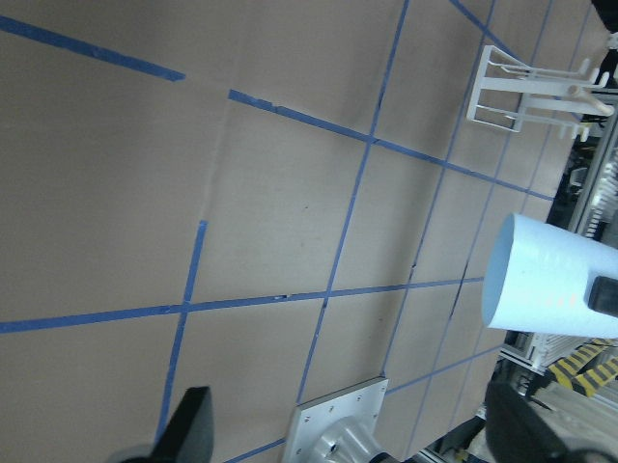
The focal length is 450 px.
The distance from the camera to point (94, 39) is 36.3 cm.
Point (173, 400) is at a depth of 53.1 cm.
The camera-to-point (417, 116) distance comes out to 71.7 cm.
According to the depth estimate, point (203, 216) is 48.6 cm from the camera.
